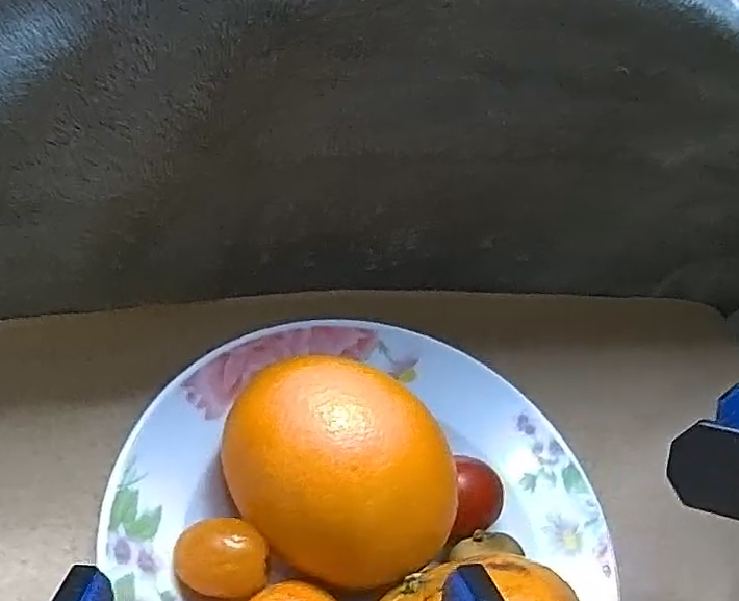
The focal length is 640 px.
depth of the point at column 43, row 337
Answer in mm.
About 214 mm.

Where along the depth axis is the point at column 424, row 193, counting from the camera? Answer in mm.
About 235 mm.

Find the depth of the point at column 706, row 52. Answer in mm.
About 219 mm.

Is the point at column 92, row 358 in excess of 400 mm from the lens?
No.

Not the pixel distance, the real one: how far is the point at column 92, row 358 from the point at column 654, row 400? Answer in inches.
About 10.9 in.

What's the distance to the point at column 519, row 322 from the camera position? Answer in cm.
About 30.4 cm.

